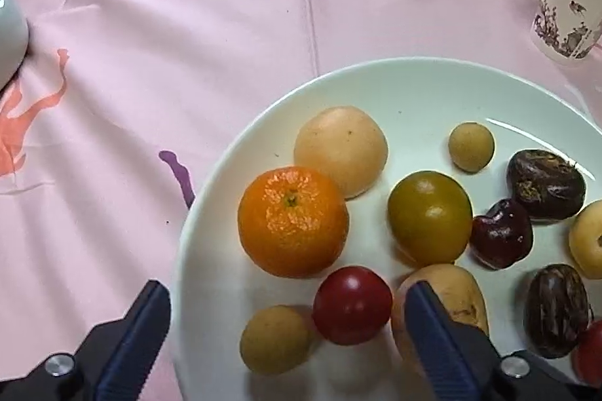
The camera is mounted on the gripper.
the small yellow-brown fruit at column 276, row 336_width: 0.026 m
depth reading for the small yellow-brown fruit at column 276, row 336: 0.133 m
